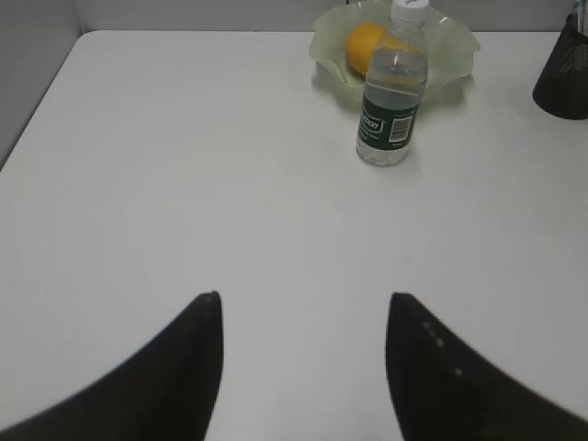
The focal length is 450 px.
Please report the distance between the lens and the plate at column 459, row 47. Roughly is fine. 591 mm
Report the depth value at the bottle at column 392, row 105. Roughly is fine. 437 mm
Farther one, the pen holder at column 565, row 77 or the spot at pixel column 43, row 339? the pen holder at column 565, row 77
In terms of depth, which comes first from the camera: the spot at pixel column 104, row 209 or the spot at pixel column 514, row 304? the spot at pixel column 514, row 304
